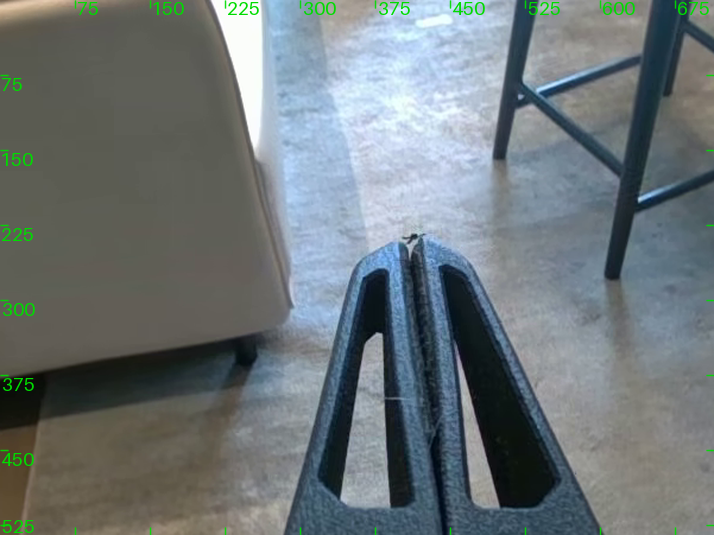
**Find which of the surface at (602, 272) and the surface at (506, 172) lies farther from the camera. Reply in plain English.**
In terms of distance to the camera, between the surface at (602, 272) and the surface at (506, 172) the larger belongs to the surface at (506, 172).

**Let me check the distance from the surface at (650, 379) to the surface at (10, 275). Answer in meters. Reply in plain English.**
The real-world distance between the surface at (650, 379) and the surface at (10, 275) is approximately 0.901 m.

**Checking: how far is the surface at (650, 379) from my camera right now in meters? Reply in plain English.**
From the viewpoint of this photo, the surface at (650, 379) is 1.133 m away.

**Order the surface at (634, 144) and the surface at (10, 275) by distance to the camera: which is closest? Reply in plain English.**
In the comparison between the surface at (634, 144) and the surface at (10, 275), the closer to the camera is the surface at (10, 275).

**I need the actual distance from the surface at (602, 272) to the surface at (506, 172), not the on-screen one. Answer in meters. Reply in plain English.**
The direct distance between the surface at (602, 272) and the surface at (506, 172) works out to 0.301 m.

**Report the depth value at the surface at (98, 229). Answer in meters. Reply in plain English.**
The camera is separated from the surface at (98, 229) by 0.918 m.

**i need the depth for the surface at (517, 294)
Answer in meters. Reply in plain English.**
From the viewpoint of this photo, the surface at (517, 294) is 1.275 m away.

